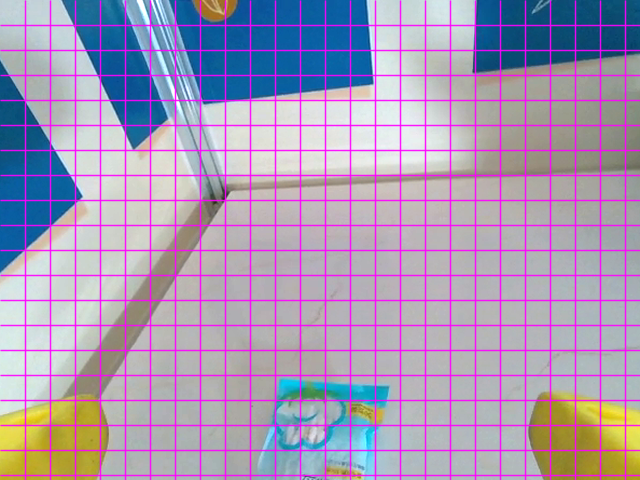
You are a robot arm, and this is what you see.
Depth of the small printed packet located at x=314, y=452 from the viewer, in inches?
~11.9 inches

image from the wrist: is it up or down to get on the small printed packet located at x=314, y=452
down

